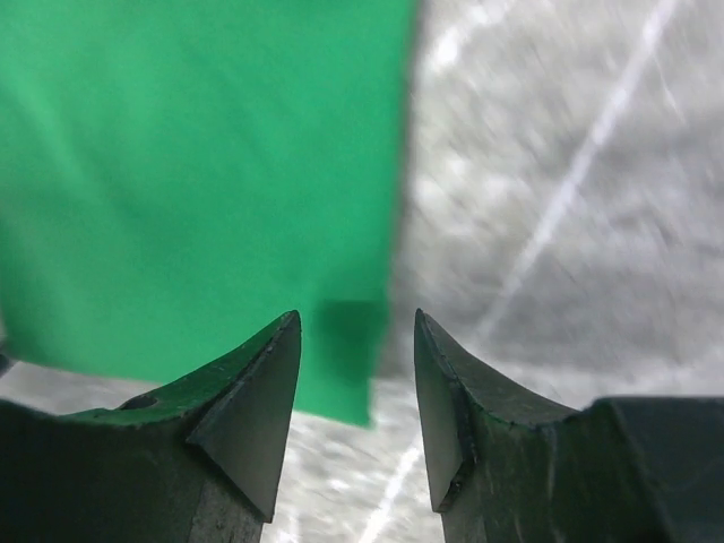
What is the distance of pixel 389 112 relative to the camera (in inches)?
6.23

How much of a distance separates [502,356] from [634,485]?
15.1cm

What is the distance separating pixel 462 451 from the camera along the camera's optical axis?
0.227 feet

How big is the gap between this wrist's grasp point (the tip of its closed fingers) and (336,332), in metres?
0.04

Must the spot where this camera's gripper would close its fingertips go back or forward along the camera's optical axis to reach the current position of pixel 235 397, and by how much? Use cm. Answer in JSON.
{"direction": "back", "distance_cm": 6.8}

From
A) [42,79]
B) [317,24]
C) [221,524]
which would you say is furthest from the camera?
[42,79]

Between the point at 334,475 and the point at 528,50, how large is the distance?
196 millimetres

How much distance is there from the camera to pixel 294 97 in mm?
163

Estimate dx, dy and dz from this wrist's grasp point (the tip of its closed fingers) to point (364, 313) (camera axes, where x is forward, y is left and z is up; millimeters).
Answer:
(31, -3, 0)

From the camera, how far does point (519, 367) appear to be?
6.94 inches

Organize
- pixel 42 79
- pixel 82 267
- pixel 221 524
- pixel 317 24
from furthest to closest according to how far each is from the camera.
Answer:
pixel 82 267
pixel 42 79
pixel 317 24
pixel 221 524

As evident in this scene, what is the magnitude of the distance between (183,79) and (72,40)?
4.8 centimetres

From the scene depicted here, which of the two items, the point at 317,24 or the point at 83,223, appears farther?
the point at 83,223

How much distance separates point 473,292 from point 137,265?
144mm

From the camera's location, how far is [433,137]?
0.529ft

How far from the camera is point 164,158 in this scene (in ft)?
0.58

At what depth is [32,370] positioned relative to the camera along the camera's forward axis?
24.0cm

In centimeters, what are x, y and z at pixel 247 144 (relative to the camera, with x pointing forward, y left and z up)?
(16.9, 4.7, 4.8)

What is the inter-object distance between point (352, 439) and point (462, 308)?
8.2 centimetres

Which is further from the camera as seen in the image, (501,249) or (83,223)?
(83,223)

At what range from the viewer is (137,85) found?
0.555 ft

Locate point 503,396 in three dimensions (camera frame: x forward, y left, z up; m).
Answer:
(0.079, -0.024, -0.023)

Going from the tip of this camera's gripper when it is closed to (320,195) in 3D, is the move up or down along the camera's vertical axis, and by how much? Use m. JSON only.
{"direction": "up", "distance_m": 0.047}

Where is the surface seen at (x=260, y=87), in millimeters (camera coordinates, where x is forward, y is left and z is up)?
(163, 41, 67)

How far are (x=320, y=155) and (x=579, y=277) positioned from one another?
4.16 inches

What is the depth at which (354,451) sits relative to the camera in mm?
205
